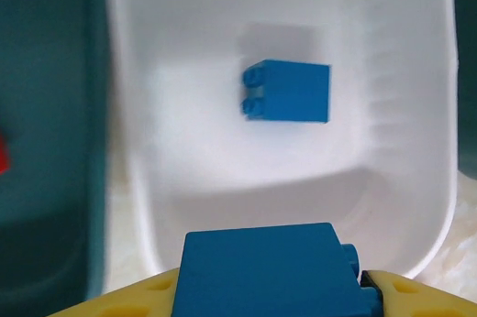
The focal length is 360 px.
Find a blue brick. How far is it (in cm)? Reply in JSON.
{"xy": [271, 300], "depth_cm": 7.3}
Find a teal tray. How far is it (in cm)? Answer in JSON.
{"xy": [49, 26], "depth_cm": 18.1}
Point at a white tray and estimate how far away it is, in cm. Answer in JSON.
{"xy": [205, 5], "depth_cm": 20.5}
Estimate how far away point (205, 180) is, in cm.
21.2
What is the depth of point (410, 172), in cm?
21.2
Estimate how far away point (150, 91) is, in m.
0.20
